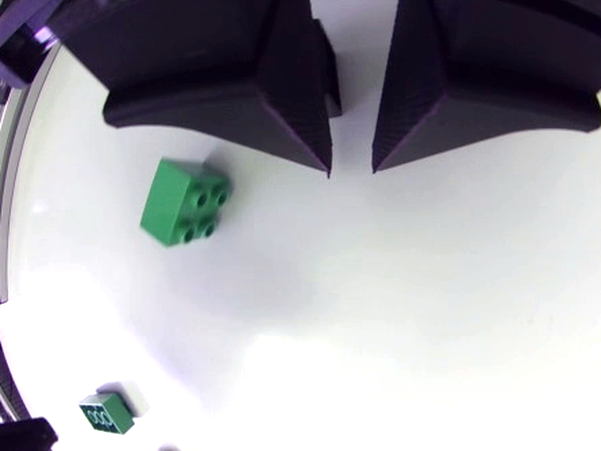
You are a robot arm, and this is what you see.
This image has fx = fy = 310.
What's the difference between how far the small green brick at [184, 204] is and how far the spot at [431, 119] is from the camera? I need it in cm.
5.7 centimetres
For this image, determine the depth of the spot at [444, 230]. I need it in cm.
11.6 centimetres
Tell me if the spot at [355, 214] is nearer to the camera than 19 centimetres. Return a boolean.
true
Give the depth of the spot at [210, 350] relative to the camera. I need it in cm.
15.7 centimetres
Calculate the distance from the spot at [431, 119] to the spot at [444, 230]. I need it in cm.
7.0 centimetres
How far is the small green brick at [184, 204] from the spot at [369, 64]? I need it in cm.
9.6 centimetres
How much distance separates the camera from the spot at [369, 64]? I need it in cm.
11.8 centimetres
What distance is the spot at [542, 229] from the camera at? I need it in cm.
10.3 centimetres
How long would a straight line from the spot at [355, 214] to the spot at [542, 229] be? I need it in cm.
8.4 centimetres
